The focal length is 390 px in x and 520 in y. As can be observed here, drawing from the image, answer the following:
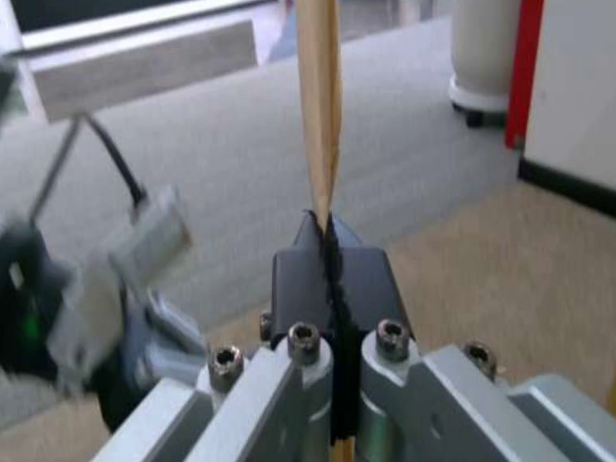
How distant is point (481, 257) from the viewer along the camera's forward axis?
2.831 ft

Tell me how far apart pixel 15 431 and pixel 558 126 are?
1.289m

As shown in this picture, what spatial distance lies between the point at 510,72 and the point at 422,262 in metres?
0.764

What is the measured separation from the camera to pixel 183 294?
2.909 feet

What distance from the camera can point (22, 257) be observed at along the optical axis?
17.6 cm

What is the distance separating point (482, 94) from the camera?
1.412 m

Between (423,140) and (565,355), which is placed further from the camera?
(423,140)

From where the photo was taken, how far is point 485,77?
1.377 meters

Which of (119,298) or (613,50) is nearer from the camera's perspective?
(119,298)

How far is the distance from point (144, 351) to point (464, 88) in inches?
59.12

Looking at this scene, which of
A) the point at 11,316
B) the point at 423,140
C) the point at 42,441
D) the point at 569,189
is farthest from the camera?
the point at 423,140

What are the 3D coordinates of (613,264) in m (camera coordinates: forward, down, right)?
(0.794, 0.050, 0.605)

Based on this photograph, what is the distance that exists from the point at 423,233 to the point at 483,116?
26.19 inches

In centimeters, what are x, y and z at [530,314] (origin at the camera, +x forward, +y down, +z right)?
(71.9, 11.4, 40.2)

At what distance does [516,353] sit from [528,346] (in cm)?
2.6

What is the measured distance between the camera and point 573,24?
919mm

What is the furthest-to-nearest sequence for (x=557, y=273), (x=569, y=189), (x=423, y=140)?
(x=423, y=140)
(x=569, y=189)
(x=557, y=273)

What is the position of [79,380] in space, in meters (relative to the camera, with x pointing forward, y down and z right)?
(0.180, 0.054, -0.111)

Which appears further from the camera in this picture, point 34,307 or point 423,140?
point 423,140

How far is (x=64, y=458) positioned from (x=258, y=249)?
0.529 meters

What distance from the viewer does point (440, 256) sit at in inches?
34.69

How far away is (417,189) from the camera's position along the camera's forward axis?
44.63 inches

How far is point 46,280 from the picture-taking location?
0.181m
